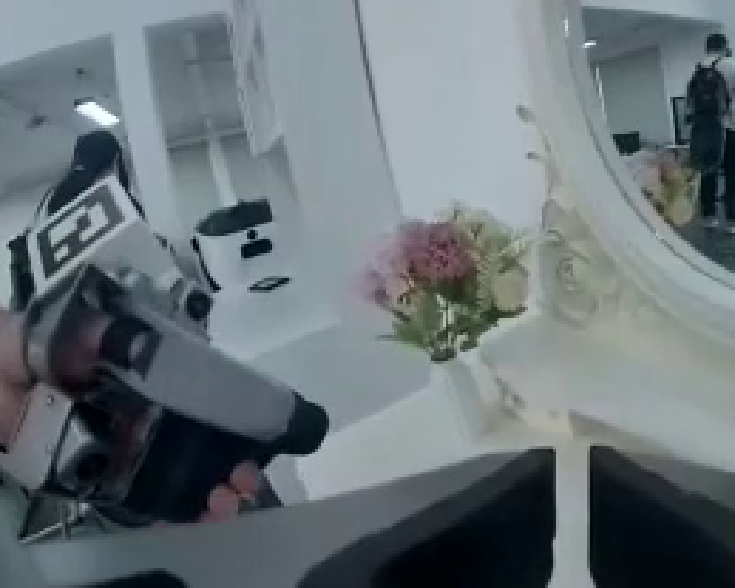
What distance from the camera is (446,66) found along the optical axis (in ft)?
2.135

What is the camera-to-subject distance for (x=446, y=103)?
2.283 ft

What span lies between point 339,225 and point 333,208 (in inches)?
1.79

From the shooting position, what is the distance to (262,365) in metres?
1.184

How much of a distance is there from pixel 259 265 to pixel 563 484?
224.8cm

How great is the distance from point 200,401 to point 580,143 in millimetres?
426

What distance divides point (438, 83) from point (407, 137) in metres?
0.250

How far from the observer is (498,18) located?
46.2 cm

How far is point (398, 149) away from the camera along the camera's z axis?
3.408 ft

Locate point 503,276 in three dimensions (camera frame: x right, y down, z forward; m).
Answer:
(0.129, -0.016, 0.407)

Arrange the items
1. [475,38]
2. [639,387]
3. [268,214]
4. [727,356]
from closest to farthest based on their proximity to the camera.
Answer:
[727,356], [639,387], [475,38], [268,214]

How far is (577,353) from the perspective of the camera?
49.1cm

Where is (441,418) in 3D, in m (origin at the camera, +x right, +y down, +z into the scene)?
(0.099, 0.185, 0.635)

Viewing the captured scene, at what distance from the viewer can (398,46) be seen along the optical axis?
848 millimetres

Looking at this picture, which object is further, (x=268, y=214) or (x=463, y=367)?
(x=268, y=214)

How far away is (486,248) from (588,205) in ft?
0.446

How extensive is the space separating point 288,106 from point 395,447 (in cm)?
82.8

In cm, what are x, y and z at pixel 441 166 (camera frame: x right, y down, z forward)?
(13.0, -24.5, 81.0)

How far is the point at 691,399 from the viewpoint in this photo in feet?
1.085

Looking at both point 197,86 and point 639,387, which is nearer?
point 639,387

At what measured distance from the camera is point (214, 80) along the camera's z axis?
399.5 cm

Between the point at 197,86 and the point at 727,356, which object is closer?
the point at 727,356

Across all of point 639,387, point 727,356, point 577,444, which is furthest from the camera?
point 577,444
